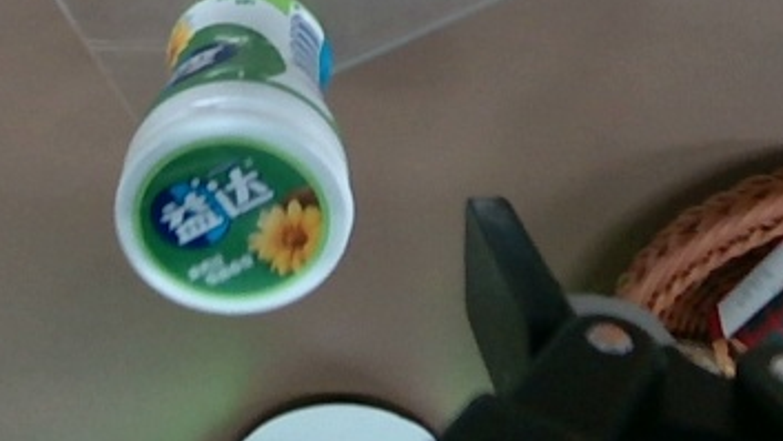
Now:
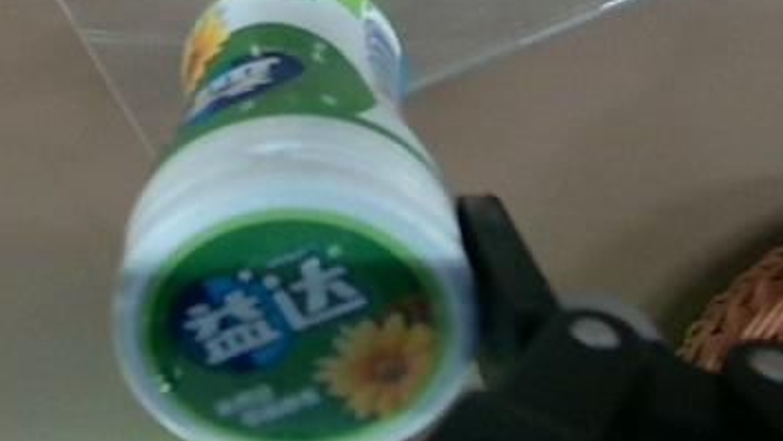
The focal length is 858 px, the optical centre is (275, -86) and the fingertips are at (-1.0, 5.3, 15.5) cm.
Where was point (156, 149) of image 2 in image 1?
[139, 117]
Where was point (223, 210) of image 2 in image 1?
[177, 142]
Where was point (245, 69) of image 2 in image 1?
[200, 56]
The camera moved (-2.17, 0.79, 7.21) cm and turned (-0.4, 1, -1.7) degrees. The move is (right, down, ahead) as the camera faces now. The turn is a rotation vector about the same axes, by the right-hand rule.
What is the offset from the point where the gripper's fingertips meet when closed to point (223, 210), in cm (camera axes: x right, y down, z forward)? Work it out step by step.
Match in image 1: (177, 142)
Lens distortion: small
Corrected for the turn = (177, 142) rotated by (0.4, -1, 1.7) degrees = (155, 133)
Disparity in y = 133 - 210 = -77 px
Pixels from centre = 133 - (-86) = 219 px
Depth = (focal length * move down - pixels from centre * move ahead) / disparity = (858 * 0.79 - 219 * 7.21) / (-77) = (677.82 - 1578.99) / (-77) = -901.17 / (-77) = 11.7 cm
Right of the camera = (x - centre x) * depth / focal length = (223 - 275) * 11.7 / 858 = -0.7 cm
Down from the camera = (y - centre y) * depth / focal length = (210 - (-86)) * 11.7 / 858 = 4.0 cm
Offset = (right, down, depth) - fingertips = (-0.7, 4.0, 11.7) - (-1.0, 5.3, 15.5) = (0.3, -1.3, -3.8) cm
If I closed now, would that point be between the fingertips? maybe
